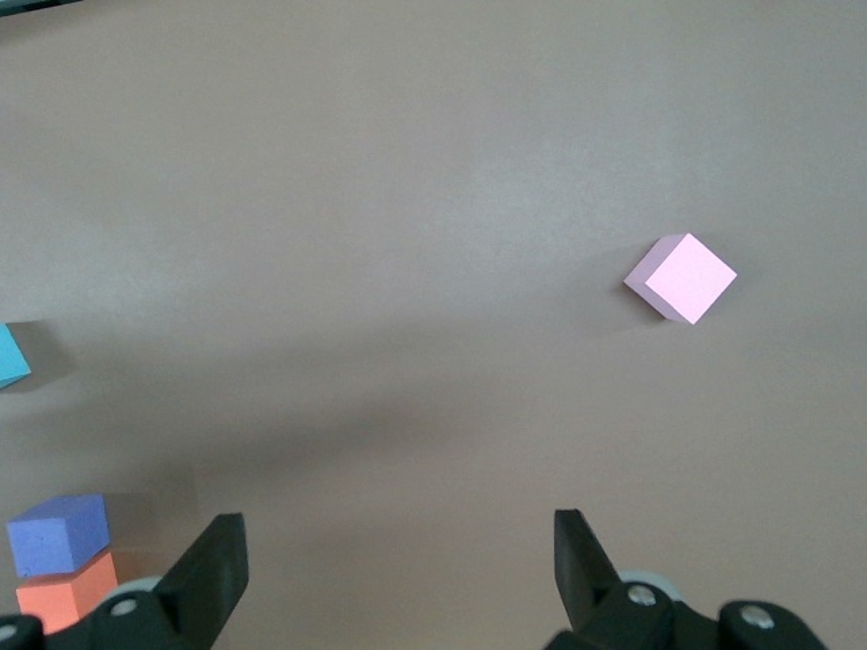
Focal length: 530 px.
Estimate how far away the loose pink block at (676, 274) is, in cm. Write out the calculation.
Physical size ≈ 8.1 cm
Endpoints: (648, 250), (711, 305)
Size in the image = √((711 - 648)² + (305 - 250)²) = 84 px
Distance = focal length × physical size / size in the image = 530 × 8.1 / 84 = 51.1 cm
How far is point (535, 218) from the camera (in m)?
0.54
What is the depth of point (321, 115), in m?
0.53
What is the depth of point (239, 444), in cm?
57.9
